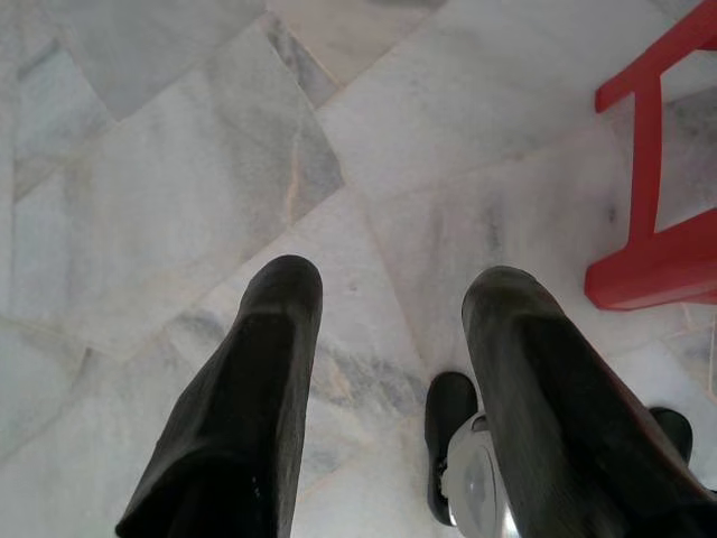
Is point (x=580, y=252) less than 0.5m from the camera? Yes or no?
No.
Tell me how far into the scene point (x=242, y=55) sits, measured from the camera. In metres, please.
0.756m.
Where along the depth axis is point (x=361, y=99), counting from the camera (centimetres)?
72.2cm.
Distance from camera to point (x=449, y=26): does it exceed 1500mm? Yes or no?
No.
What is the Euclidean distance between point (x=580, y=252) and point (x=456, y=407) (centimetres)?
28.6cm.
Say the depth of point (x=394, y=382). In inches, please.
26.0in.
